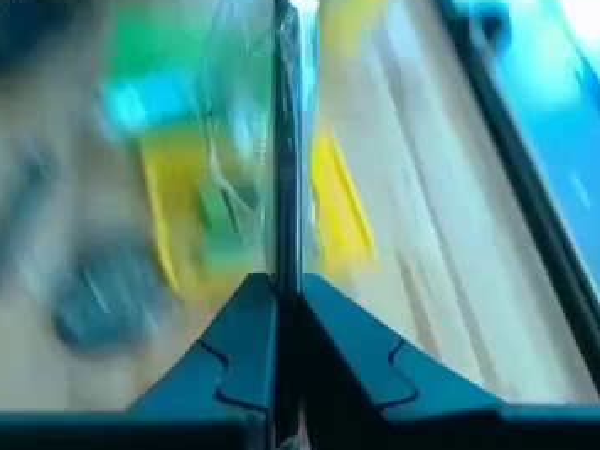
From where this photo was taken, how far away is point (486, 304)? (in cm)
approx. 46.9 cm
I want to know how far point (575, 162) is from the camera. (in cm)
approx. 63.4 cm
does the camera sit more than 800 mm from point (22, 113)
no
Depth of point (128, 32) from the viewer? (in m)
approx. 0.444 m
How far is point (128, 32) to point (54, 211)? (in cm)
approx. 16.4 cm
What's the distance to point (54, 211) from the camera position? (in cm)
approx. 40.5 cm
